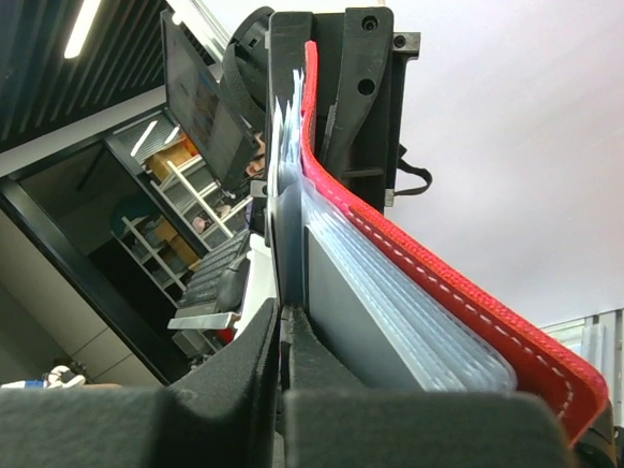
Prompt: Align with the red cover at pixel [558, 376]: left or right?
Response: right

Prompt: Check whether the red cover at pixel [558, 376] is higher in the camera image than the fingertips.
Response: no

